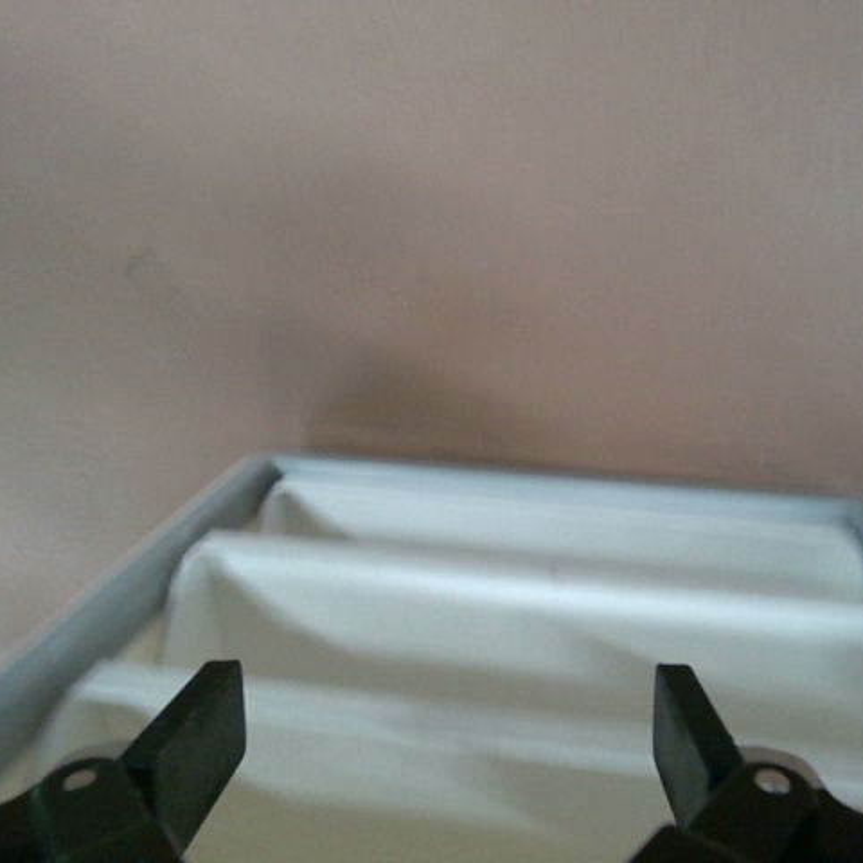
Q: how much to nudge the hand left or right for the stacked drawer fronts at pixel column 542, row 621
A: Right by 2.7 centimeters
Q: Along the gripper's axis, how far is the stacked drawer fronts at pixel column 542, row 621 ahead of the jaws?
A: 7.8 centimeters
